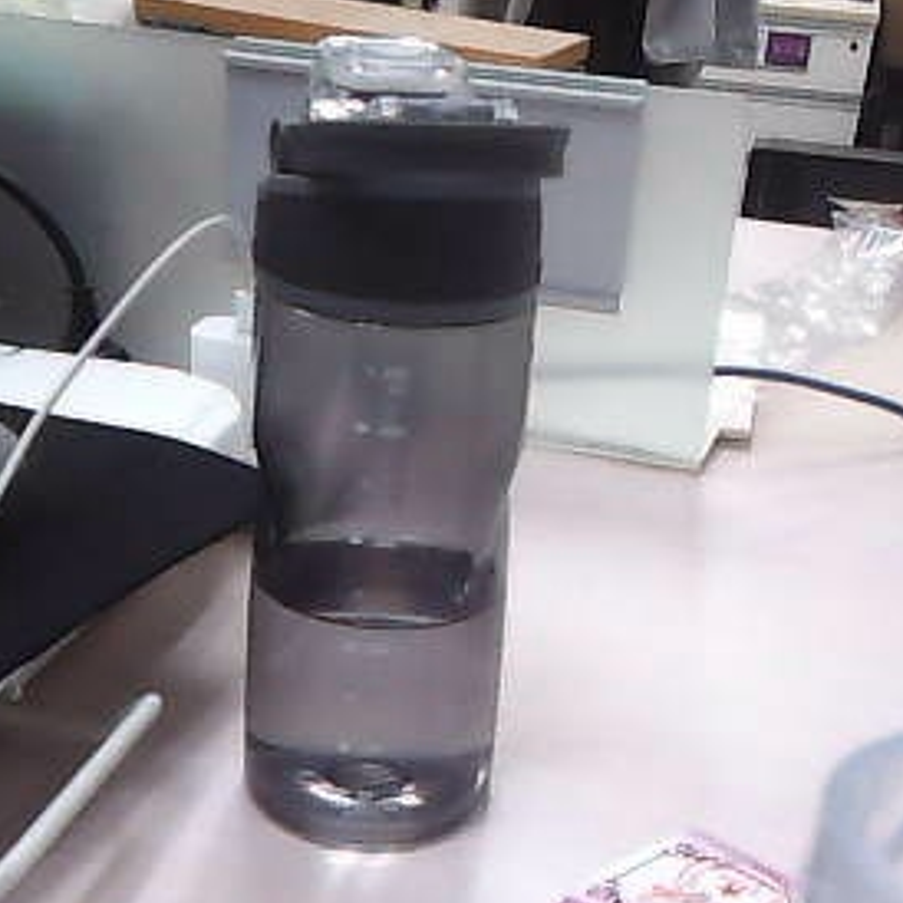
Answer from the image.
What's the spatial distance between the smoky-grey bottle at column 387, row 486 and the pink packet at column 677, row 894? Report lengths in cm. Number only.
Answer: 12.8
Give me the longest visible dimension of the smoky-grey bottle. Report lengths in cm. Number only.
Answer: 19.3
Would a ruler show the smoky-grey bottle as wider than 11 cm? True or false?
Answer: false
